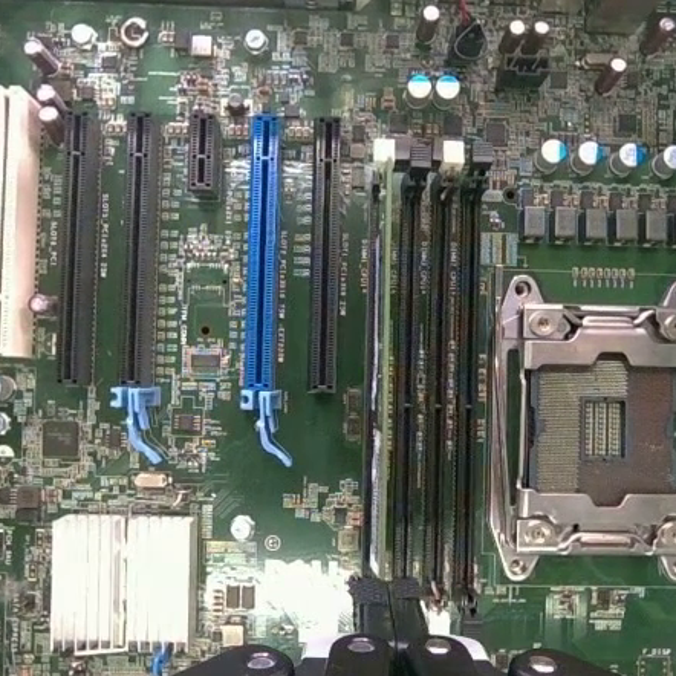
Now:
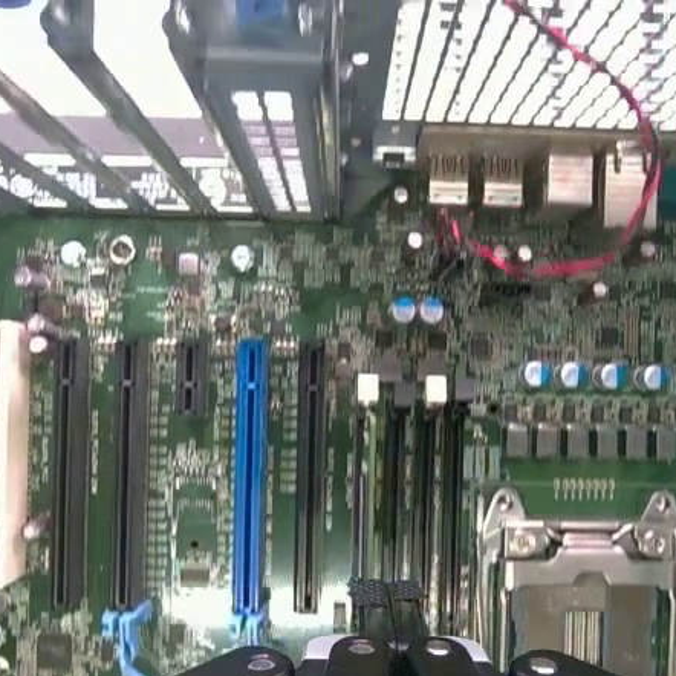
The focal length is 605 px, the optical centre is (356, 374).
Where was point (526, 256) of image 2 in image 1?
[544, 30]
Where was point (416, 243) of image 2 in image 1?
[433, 17]
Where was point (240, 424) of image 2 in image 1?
[254, 195]
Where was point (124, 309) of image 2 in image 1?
[136, 92]
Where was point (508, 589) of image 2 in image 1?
[527, 370]
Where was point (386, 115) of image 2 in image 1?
out of view
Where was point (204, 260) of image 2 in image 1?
[217, 44]
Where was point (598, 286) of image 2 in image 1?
[617, 61]
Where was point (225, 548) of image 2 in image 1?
[237, 333]
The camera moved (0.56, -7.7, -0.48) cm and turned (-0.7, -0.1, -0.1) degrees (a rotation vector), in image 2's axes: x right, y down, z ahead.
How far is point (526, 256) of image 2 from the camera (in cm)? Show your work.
In image 1: (544, 30)
Lens distortion: small
Corrected for the turn = (544, 30) rotated by (0.7, 0.1, 0.1) degrees = (547, 20)
Parallax in y = 20 - 256 = -236 px
Pixels from centre = 20 - 374 = -354 px
Depth = (focal length * move down - pixels from centre * move ahead) / parallax = (605 * (-7.7) - (-354) * (-0.48)) / (-236) = (-4658.5 - 169.92) / (-236) = -4828.42 / (-236) = 20.5 cm
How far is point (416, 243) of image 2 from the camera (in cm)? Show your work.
In image 1: (433, 17)
Lens distortion: small
Corrected for the turn = (433, 17) rotated by (0.7, 0.1, 0.1) degrees = (435, 7)
Parallax in y = 7 - 243 = -236 px
Pixels from centre = 7 - 374 = -367 px
Depth = (focal length * move down - pixels from centre * move ahead) / parallax = (605 * (-7.7) - (-367) * (-0.48)) / (-236) = (-4658.5 - 176.16) / (-236) = -4834.66 / (-236) = 20.5 cm
